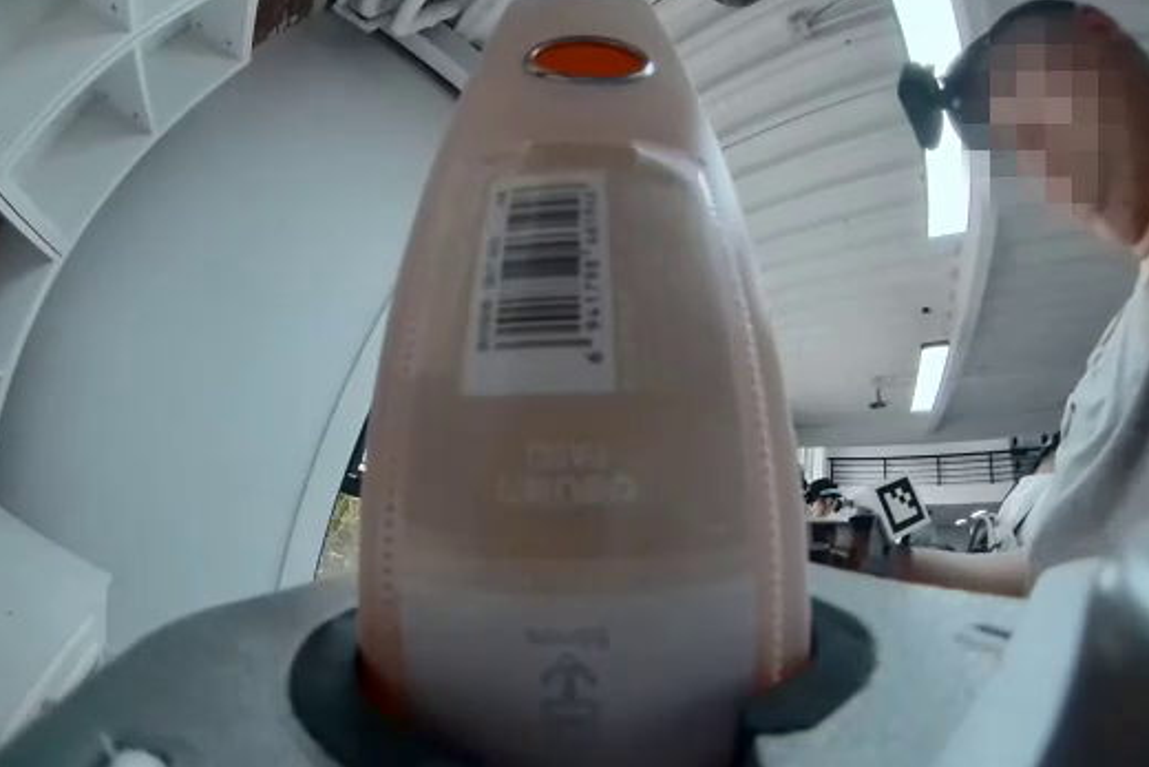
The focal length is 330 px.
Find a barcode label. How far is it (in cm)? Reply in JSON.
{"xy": [540, 330], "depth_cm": 7.9}
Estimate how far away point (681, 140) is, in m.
0.098
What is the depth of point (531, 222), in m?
0.087
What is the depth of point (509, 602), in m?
0.063
